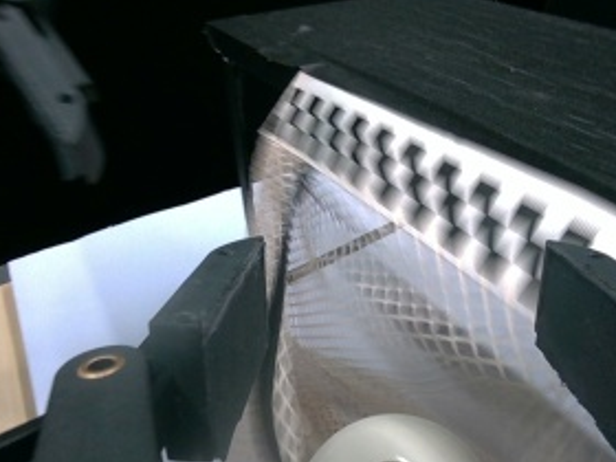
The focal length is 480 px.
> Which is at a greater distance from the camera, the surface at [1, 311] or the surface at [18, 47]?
The surface at [1, 311].
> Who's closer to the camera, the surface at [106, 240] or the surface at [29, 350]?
The surface at [29, 350].
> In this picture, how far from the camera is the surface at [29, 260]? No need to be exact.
0.48 metres.
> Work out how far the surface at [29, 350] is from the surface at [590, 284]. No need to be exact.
0.41 metres.
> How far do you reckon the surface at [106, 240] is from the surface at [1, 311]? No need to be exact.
0.10 metres.
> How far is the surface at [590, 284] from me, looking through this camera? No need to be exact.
0.08 metres.
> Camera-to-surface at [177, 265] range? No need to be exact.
0.46 metres.
